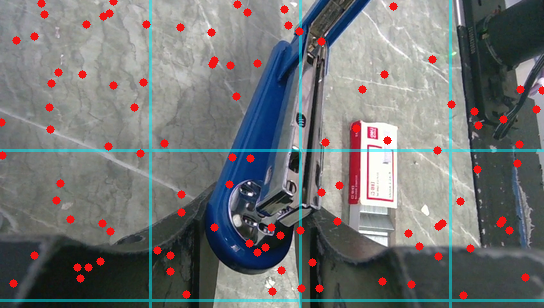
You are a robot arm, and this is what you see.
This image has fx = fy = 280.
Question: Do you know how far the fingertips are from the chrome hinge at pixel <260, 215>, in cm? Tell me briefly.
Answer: Distance is 4.7 cm.

